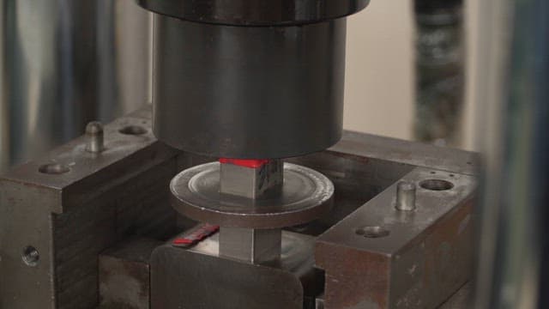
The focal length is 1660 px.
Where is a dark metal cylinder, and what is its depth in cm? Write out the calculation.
Position in the image: (249, 87)
Edge pixels: (154, 86), (341, 89)
Span in pixels = sqrt((341 - 154)^2 + (89 - 86)^2) = 187 px
Real span ≈ 11.0 cm
Depth = focal length * real span / span in pixels = 1660 * 11.0 / 187 = 97.6 cm
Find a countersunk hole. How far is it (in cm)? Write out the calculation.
Position in the image: (372, 232)
Edge pixels: (354, 231), (389, 232)
Span in pixels = sqrt((389 - 354)^2 + (232 - 231)^2) = 35 px
Real span ≈ 2.2 cm
Depth = focal length * real span / span in pixels = 1660 * 2.2 / 35 = 104.3 cm
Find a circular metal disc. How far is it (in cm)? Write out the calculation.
Position in the image: (247, 210)
Edge pixels: (171, 196), (331, 200)
Span in pixels = sqrt((331 - 171)^2 + (200 - 196)^2) = 160 px
Real span ≈ 10.3 cm
Depth = focal length * real span / span in pixels = 1660 * 10.3 / 160 = 106.9 cm
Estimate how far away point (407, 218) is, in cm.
105.4
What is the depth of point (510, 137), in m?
0.663
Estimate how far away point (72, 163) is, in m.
1.134
